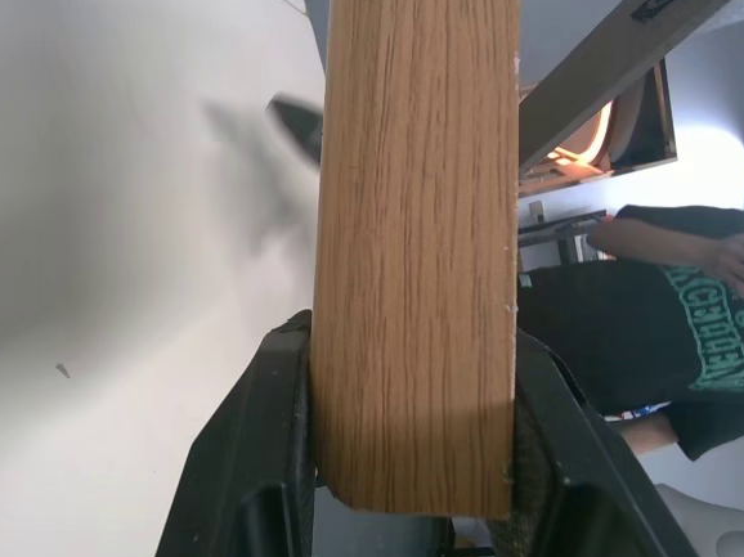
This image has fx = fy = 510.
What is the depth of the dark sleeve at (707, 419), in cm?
85.5
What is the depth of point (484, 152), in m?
0.07
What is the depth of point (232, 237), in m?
0.31
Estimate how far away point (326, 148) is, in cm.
8.0
